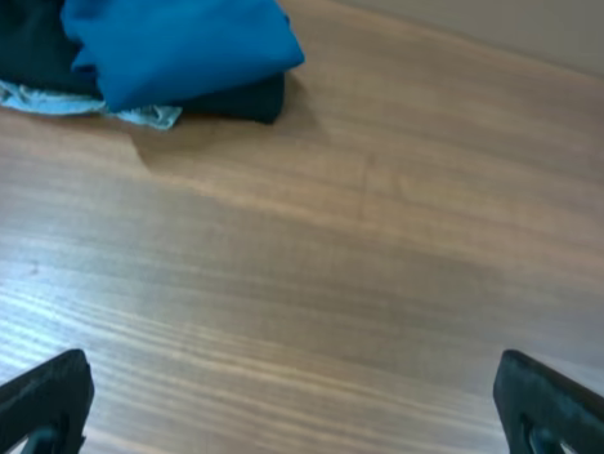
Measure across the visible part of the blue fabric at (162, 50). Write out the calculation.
Actual size ≈ 19.0 cm
Endpoints: (81, 50), (300, 50)
Apparent size = 300 - 81 = 219 px
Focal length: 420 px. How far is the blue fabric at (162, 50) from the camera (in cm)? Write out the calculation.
Depth = focal length * actual size / apparent size = 420 * 19.0 / 219 = 36.4 cm
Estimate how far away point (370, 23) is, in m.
0.59
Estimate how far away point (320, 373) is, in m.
0.33
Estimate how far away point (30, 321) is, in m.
0.31
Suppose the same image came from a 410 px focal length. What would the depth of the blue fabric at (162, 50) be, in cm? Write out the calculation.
Depth = focal length * actual size / apparent size = 410 * 19.0 / 219 = 35.6 cm
